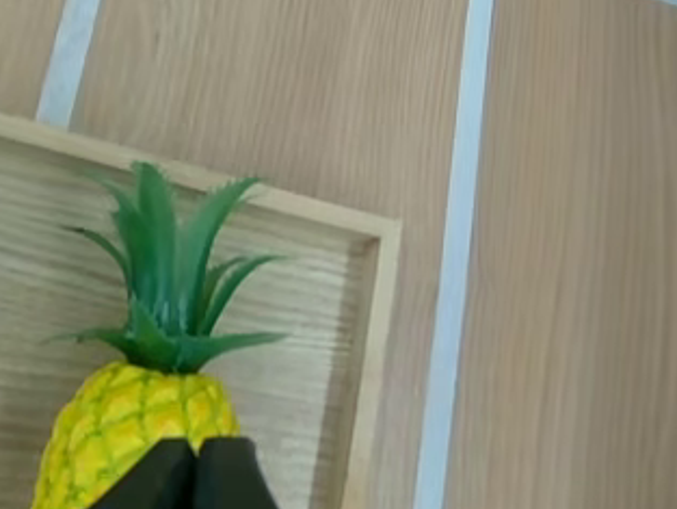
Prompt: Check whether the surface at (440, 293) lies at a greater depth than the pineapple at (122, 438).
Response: yep

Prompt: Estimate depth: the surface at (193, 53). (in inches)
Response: approximately 12.6in

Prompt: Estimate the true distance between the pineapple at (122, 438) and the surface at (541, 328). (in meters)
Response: approximately 0.192m

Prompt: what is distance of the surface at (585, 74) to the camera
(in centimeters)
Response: approximately 38.6cm

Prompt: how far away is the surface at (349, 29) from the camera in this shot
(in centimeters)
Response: approximately 34.8cm

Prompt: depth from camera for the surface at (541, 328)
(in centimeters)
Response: approximately 35.2cm

